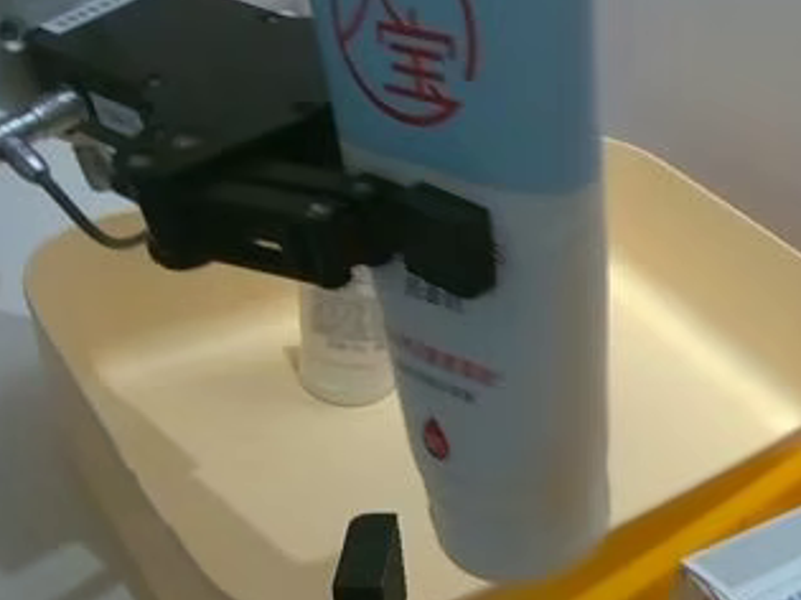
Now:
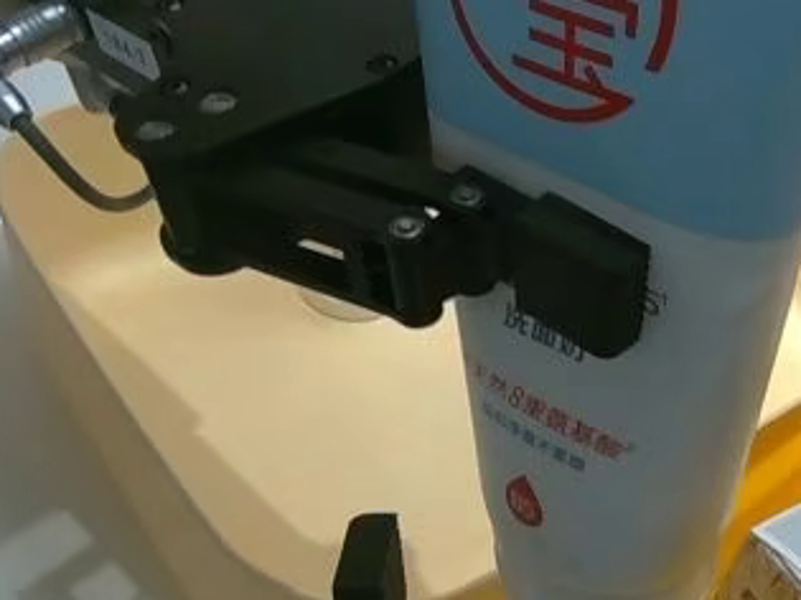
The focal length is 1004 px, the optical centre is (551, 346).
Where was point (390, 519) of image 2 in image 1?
on the gripper
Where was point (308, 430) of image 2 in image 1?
[299, 493]
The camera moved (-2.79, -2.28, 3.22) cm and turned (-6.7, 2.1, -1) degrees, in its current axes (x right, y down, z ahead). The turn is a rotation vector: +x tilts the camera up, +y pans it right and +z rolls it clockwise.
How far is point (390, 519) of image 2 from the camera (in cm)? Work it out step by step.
Same point in image 1: it moves with the camera, so can't triangulate
Estimated depth ≈ 16.4 cm
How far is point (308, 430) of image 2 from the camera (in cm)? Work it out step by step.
Same point in image 1: (299, 493)
Lens distortion: small
Without the rotation = (299, 493) rotated by (6.7, -2.1, 1) degrees = (261, 371)
Disparity in y = 371 − 430 = -59 px
Pixels from centre = 371 − 346 = 25 px
Depth = (focal length × move down − pixels from centre × move ahead) ÷ disparity = (1004 × (-2.28) − 25 × 3.22) ÷ (-59) = (-2289.12 − 80.5) ÷ (-59) = -2369.62 ÷ (-59) = 40.2 cm
